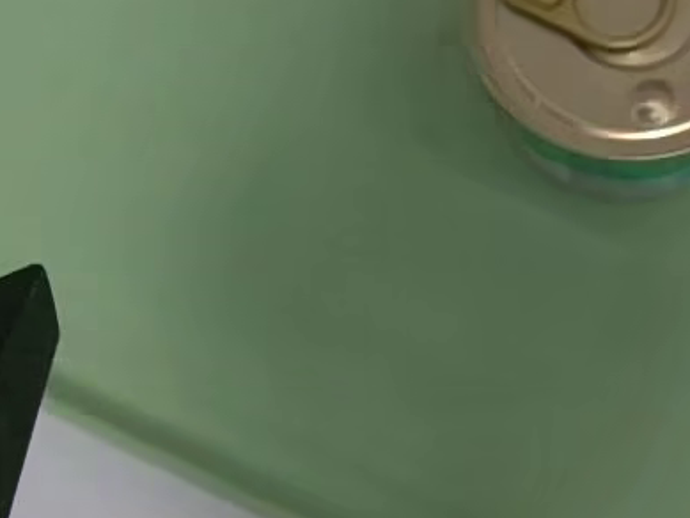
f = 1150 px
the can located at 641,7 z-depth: 229 millimeters
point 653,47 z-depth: 227 millimeters
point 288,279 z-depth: 269 millimeters
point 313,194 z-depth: 272 millimeters
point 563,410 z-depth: 250 millimeters
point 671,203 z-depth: 254 millimeters
